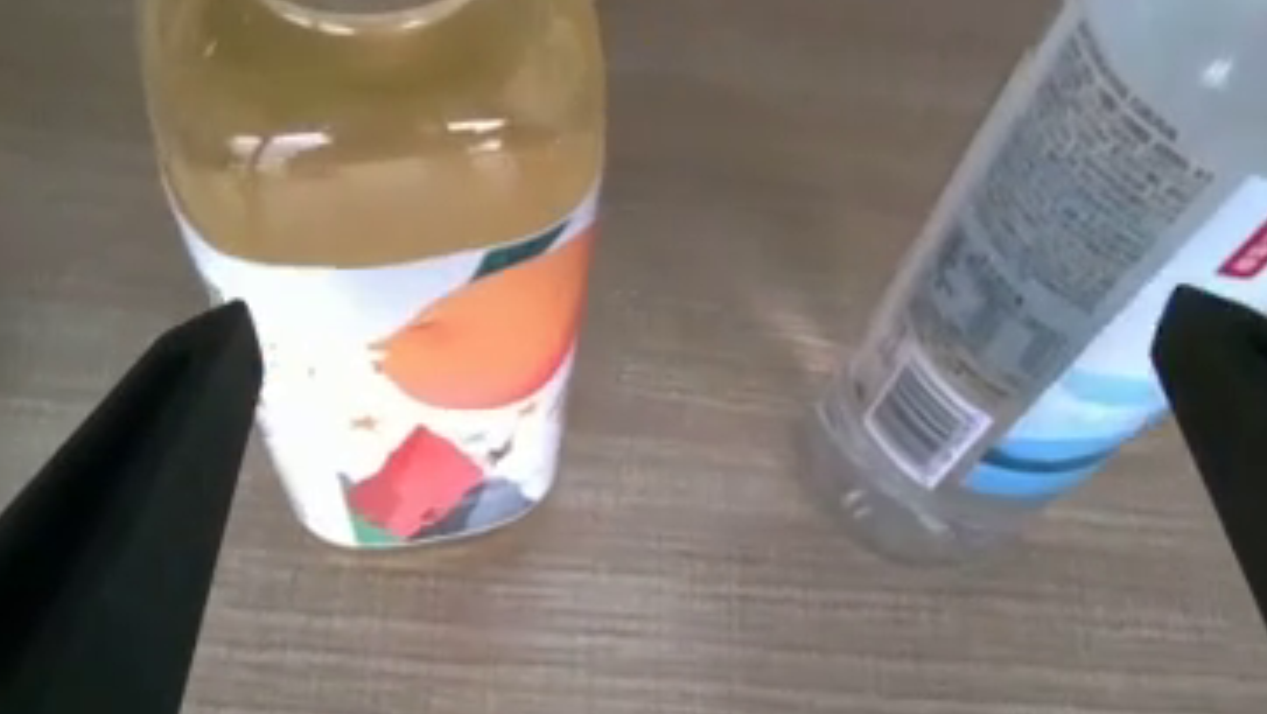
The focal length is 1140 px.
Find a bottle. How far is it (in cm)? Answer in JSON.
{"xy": [372, 29], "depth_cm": 13.4}
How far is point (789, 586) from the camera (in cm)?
27.6
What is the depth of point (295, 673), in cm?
25.2
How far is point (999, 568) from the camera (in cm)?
28.5
